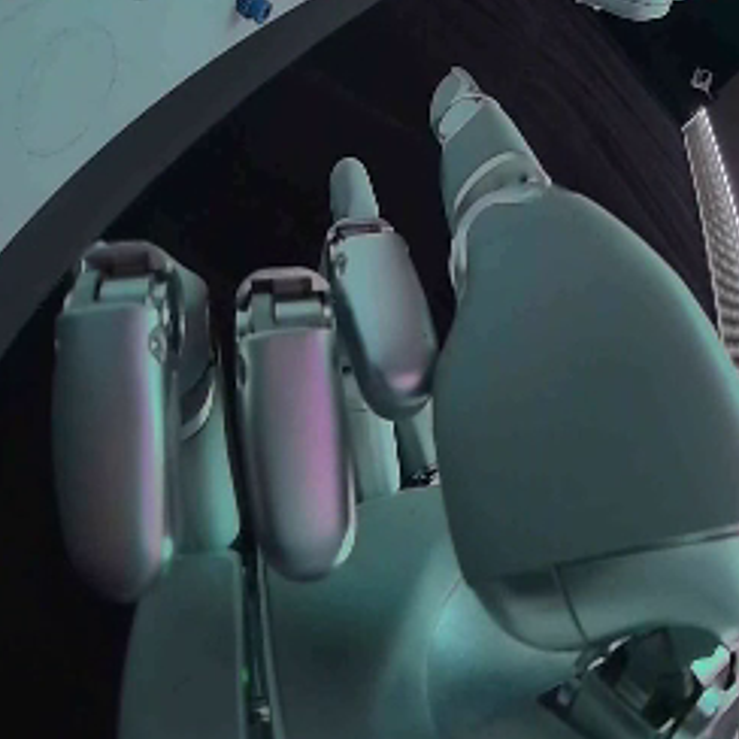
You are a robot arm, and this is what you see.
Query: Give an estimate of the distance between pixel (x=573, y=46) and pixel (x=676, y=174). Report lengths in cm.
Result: 106.3
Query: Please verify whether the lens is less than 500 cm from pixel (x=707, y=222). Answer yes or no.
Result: yes
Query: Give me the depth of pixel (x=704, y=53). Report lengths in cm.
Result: 189.2
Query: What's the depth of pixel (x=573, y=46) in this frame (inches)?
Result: 61.5
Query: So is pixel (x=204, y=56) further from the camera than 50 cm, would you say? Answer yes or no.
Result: no
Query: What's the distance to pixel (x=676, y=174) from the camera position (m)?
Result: 1.928
